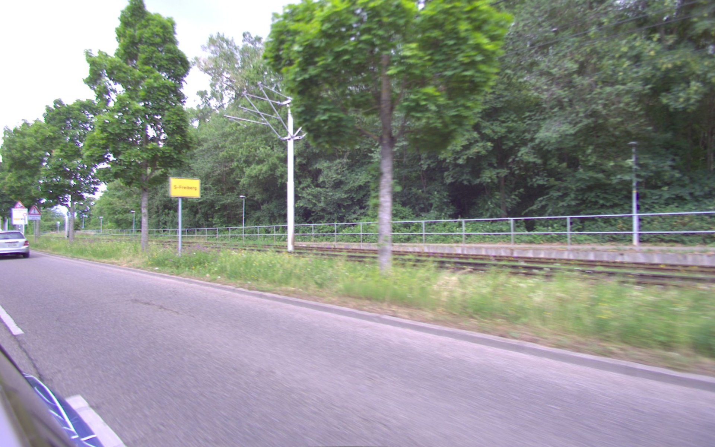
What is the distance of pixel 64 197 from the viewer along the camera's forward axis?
24.7 m

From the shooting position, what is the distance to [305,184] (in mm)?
27929

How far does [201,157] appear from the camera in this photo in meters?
39.8

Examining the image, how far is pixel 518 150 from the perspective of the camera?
17.5 m

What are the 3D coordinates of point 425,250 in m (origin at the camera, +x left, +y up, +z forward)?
(-3.48, -1.29, 17.51)

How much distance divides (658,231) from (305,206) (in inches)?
801

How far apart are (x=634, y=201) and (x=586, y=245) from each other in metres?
2.76

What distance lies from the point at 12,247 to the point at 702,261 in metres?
27.5

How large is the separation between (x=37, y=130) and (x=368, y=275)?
87.6ft

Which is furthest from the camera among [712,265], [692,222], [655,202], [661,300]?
[655,202]

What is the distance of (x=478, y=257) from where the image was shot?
51.7 ft

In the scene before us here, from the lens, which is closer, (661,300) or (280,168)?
(661,300)

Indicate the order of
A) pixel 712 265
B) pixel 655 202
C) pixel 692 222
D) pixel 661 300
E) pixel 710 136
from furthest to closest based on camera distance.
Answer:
pixel 710 136 → pixel 655 202 → pixel 692 222 → pixel 712 265 → pixel 661 300

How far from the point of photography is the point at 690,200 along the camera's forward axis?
1503 centimetres

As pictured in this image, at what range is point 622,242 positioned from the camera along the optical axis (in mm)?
15746

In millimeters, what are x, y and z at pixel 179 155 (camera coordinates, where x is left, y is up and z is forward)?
(8037, 3026, 17289)

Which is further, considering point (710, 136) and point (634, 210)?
point (710, 136)

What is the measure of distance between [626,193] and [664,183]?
1264 millimetres

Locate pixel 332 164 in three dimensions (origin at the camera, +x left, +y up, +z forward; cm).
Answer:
(137, 398, 2644)

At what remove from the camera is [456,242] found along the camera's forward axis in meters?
19.5

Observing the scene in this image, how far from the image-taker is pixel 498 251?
1522cm

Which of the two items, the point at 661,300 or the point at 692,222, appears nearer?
the point at 661,300

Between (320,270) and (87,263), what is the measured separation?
41.0 ft
